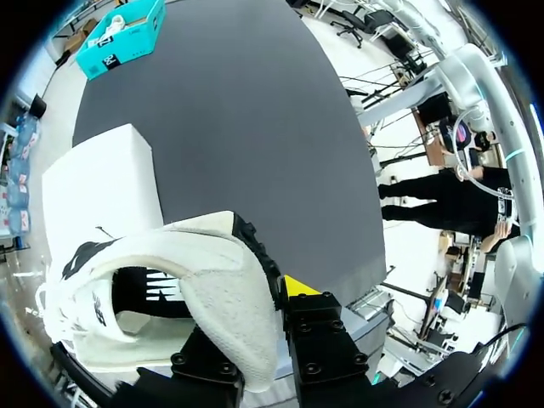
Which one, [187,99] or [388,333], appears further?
[388,333]

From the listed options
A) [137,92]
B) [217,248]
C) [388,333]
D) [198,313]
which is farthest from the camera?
[388,333]

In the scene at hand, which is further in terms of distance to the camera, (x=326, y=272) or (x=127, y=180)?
(x=326, y=272)

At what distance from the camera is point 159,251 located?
7.4cm

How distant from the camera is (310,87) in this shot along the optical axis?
1.641 ft

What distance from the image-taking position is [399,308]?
1.21 m

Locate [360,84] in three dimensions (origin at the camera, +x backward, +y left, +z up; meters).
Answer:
(-1.655, -1.142, 1.565)

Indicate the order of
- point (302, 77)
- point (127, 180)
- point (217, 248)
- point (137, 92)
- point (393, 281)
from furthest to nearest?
point (393, 281)
point (302, 77)
point (137, 92)
point (127, 180)
point (217, 248)

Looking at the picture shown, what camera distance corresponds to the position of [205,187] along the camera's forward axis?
399mm

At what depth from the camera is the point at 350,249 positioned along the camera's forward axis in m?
0.53

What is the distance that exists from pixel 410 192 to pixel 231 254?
150.0 cm

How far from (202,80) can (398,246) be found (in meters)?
2.28

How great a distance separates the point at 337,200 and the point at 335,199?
0.034 feet

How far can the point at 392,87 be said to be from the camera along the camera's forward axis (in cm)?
102.6

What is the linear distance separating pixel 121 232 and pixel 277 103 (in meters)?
0.50

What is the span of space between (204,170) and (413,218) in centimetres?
145.7

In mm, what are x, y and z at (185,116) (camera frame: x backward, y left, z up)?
(-383, 219, 236)

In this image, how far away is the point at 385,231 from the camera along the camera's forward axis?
1601 mm

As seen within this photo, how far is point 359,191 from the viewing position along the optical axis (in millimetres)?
541

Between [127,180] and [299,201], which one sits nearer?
[127,180]

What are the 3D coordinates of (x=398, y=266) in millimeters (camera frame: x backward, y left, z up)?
(-1697, -1554, -706)

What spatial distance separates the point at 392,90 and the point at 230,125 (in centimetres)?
162.1

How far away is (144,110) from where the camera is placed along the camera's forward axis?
344mm
